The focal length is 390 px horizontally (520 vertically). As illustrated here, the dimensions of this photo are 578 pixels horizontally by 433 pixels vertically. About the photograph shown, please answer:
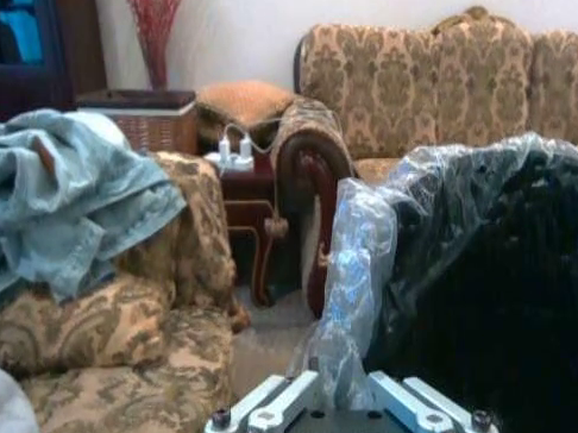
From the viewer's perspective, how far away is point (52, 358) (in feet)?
2.607

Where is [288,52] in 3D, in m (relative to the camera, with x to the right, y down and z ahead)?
(0.001, -0.734, 2.341)

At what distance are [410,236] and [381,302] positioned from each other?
0.046 m

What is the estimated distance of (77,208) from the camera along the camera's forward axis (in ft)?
2.866

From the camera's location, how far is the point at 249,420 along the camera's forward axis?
125 millimetres

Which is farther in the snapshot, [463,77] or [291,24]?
[291,24]

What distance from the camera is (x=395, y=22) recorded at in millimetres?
2295

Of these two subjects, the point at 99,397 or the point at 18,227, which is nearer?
the point at 99,397

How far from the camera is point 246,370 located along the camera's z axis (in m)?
1.505

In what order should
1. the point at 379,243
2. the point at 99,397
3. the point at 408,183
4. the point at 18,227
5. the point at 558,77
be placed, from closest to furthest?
the point at 379,243 → the point at 408,183 → the point at 99,397 → the point at 18,227 → the point at 558,77

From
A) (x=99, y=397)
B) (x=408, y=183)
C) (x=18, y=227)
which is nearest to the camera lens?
(x=408, y=183)

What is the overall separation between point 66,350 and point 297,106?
1.399 meters

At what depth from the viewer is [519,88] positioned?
2066 millimetres

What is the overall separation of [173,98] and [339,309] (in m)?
1.770

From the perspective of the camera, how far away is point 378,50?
81.10 inches

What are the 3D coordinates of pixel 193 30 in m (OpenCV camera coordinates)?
(-0.550, -0.809, 2.311)

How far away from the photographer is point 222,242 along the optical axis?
1123mm

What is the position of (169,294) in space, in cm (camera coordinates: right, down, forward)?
(-29.6, 14.6, 97.8)

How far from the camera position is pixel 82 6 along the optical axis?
7.057 feet

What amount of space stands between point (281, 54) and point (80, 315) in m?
1.801

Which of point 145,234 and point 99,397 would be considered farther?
point 145,234

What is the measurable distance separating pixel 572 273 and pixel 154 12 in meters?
2.258

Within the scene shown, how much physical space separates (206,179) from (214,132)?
908mm
